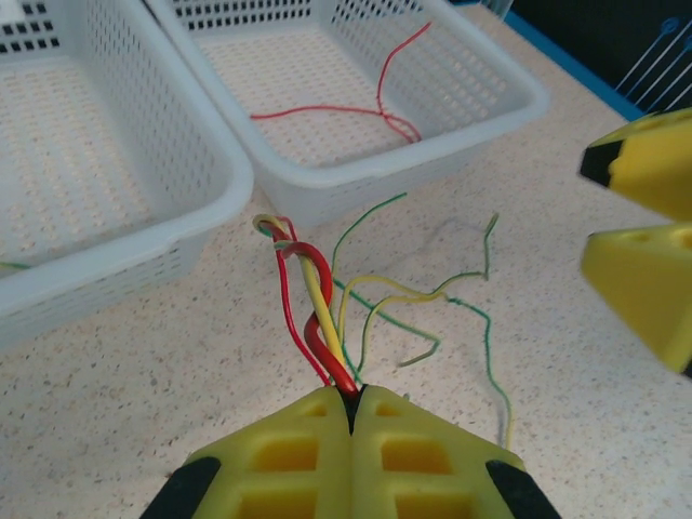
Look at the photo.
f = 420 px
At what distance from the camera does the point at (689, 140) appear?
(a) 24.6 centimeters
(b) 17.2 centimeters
(b)
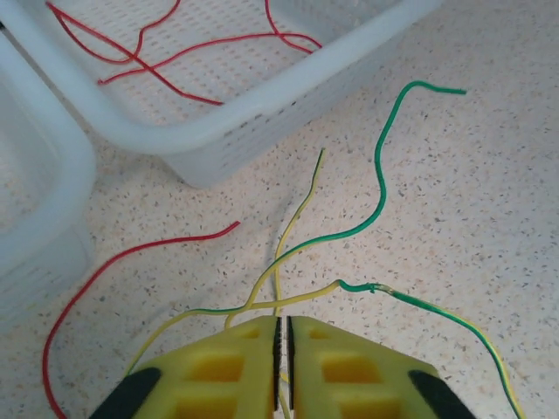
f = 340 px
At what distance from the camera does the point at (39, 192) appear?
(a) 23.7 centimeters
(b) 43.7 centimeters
(a)
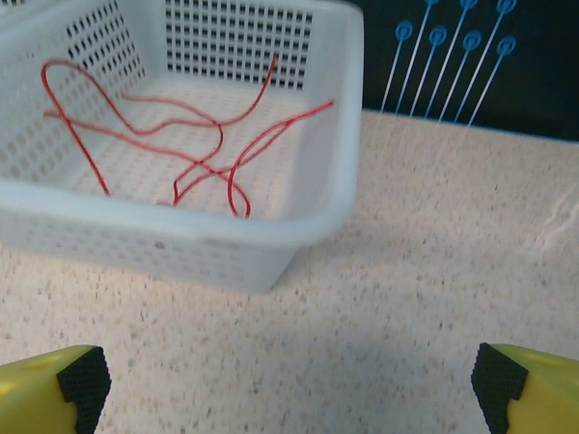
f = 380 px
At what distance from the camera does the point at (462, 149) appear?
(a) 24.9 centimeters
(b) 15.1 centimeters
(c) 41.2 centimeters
(c)
